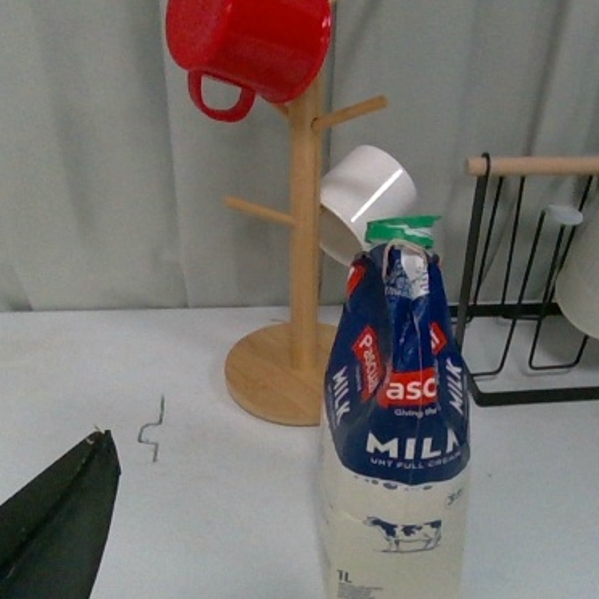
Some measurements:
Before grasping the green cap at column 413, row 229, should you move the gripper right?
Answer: Yes
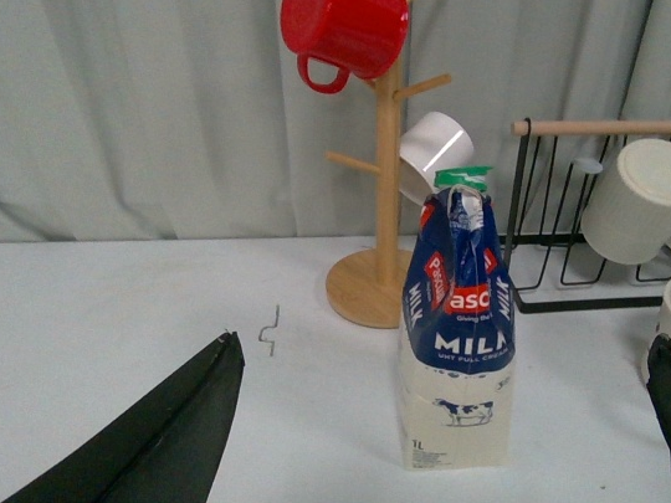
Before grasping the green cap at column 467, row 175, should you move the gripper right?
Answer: Yes
